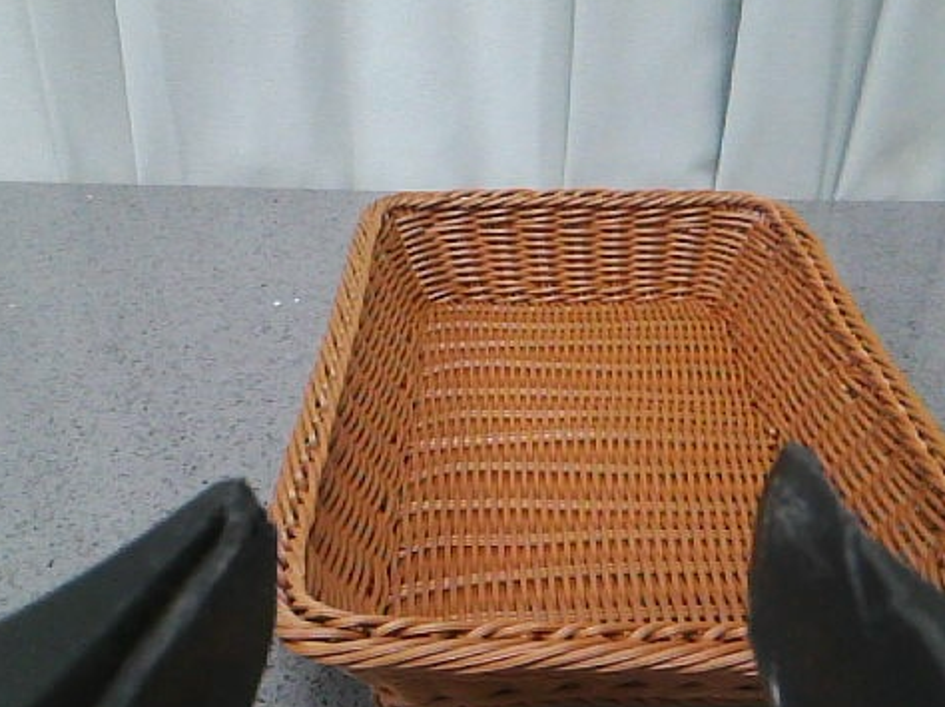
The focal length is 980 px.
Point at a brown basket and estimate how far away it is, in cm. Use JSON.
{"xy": [652, 644], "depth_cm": 27.9}
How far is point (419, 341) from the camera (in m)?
0.524
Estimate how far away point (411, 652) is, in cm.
27.3
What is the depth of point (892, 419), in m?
0.390
